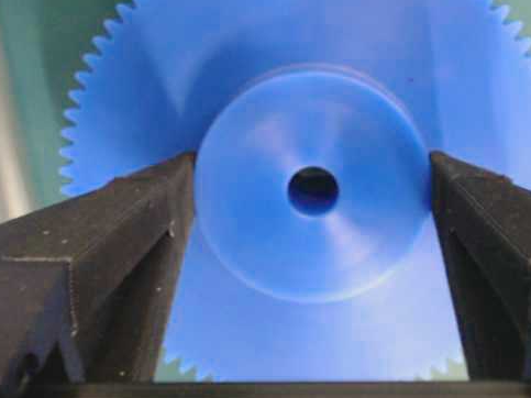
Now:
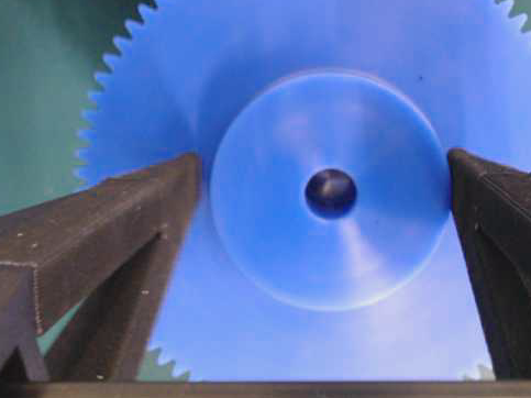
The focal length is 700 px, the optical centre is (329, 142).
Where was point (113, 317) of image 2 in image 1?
on the gripper
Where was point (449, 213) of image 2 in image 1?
moved
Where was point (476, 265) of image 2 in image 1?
on the gripper
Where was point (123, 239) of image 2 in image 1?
on the gripper
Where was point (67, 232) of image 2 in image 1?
on the gripper
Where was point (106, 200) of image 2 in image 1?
on the gripper
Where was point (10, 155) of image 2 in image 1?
out of view
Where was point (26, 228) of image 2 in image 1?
on the gripper
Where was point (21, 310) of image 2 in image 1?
on the gripper
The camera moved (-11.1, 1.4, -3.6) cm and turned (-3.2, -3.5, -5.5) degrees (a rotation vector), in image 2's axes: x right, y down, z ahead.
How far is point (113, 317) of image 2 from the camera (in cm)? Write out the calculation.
Match in image 1: it moves with the camera, so can't triangulate
Depth ≈ 13.1 cm
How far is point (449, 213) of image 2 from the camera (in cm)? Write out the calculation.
Match in image 1: it moved, so can't triangulate
Depth ≈ 15.9 cm
